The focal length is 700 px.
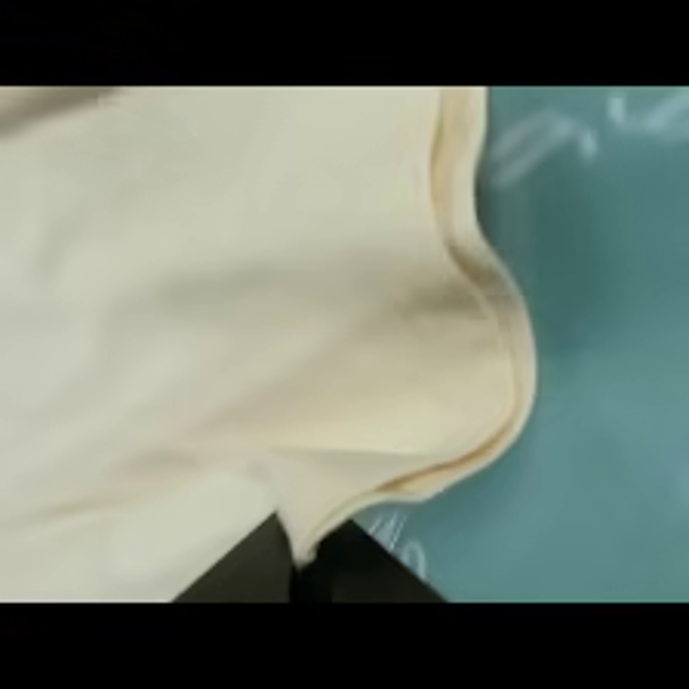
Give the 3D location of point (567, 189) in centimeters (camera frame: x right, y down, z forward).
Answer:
(5.8, -4.2, 15.2)

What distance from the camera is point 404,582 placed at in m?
0.140

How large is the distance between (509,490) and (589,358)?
4.4 centimetres

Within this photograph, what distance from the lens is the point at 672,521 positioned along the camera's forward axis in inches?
6.74

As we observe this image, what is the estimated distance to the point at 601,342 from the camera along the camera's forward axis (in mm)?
163

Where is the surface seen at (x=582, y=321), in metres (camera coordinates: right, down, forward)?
(0.065, -0.014, 0.162)

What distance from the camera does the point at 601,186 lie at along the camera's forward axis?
0.149m

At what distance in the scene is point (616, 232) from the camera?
0.496ft

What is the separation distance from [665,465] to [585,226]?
2.37 inches

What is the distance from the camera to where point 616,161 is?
145 mm

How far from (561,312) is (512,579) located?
81 millimetres

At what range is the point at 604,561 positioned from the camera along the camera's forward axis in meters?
0.184

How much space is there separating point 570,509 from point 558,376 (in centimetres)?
3.7

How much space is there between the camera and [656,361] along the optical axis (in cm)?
15.8

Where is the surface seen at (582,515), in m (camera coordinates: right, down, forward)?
(0.073, 0.034, 0.182)

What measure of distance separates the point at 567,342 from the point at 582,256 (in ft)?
0.069

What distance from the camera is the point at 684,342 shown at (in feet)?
0.504

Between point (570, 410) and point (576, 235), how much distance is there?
0.142ft
